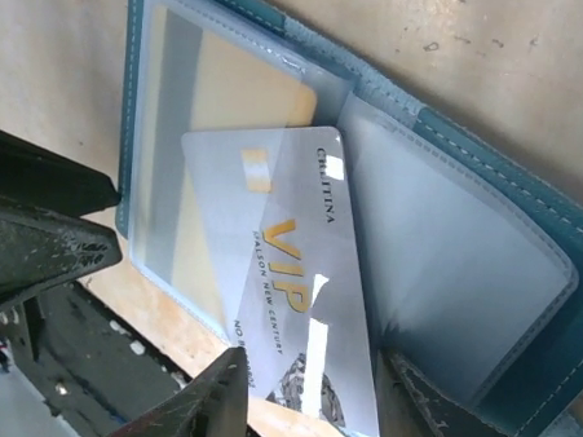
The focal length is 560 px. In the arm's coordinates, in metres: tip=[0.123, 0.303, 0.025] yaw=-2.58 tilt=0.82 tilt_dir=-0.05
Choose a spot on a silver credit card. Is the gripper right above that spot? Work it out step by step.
Silver credit card: at (297, 277)
Spot straight below the gripper: (323, 351)
Error right in the picture ≈ -0.008 m
Error up in the picture ≈ 0.019 m
Picture right, in the arm's axes = (cos(yaw), sin(yaw)) = (cos(-2.58), sin(-2.58)) = (-0.846, -0.533)
Picture up, in the arm's axes = (-sin(yaw), cos(yaw)) = (0.533, -0.846)
Move = error right * picture right + error up * picture up = -0.008 * (-0.846, -0.533) + 0.019 * (0.533, -0.846) = (0.017, -0.012) m
Goal = tip + move = (0.123, 0.303) + (0.017, -0.012) = (0.140, 0.291) m
Length of the move = sqrt(0.017^2 + (-0.012)^2) = 0.021 m
Lined up (within 0.02 m)? 0.021 >= 0.02, so no
